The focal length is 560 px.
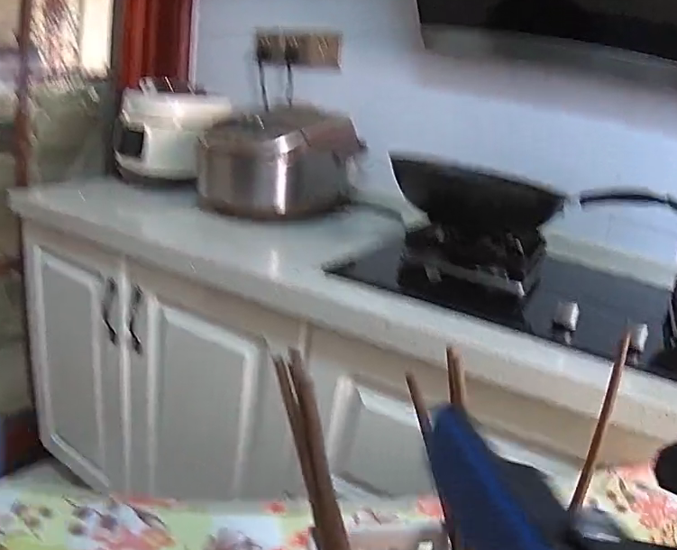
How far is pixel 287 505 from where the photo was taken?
0.466 meters

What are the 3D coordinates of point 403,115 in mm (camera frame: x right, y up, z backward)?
(157, 356, -1231)

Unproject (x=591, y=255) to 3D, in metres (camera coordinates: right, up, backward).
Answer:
(0.529, 0.036, -1.068)

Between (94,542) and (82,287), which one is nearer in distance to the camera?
(94,542)

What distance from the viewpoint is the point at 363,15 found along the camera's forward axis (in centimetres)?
122.0

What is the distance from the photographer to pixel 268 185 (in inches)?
40.31

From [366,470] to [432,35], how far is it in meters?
0.825

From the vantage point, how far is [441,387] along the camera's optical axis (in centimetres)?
68.7

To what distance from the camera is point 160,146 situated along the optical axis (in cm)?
118.4

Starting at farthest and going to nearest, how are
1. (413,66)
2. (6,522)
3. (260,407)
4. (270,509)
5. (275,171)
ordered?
1. (413,66)
2. (275,171)
3. (260,407)
4. (270,509)
5. (6,522)

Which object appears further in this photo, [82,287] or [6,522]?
[82,287]

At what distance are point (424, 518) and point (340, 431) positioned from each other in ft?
1.055

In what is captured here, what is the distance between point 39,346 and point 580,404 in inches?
45.32

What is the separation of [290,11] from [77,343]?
0.958m

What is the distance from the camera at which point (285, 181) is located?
1031mm

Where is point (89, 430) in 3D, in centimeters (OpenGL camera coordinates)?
(-55.2, -36.2, -114.2)

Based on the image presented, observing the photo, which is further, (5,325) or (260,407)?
(5,325)

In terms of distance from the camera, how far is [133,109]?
1.199m

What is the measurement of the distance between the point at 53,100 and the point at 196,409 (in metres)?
0.934

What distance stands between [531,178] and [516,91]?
0.183 meters

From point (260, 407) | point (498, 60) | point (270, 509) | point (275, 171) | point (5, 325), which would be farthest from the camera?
point (5, 325)

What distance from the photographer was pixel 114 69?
140.5 cm

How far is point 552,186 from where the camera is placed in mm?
1105
